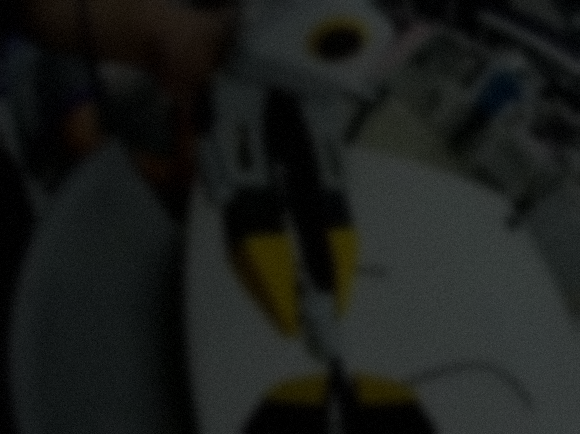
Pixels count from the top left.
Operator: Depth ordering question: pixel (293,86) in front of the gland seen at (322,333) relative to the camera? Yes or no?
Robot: No
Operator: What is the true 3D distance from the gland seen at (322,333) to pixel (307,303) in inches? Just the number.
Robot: 0.6
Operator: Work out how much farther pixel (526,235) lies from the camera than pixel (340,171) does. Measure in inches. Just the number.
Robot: 24.0
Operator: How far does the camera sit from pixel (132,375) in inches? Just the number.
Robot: 8.6
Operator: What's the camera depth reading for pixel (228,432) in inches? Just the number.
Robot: 8.4
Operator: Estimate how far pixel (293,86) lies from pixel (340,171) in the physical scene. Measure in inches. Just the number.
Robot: 2.2
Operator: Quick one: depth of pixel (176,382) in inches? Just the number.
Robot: 9.7
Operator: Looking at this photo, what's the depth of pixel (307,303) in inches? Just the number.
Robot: 4.6
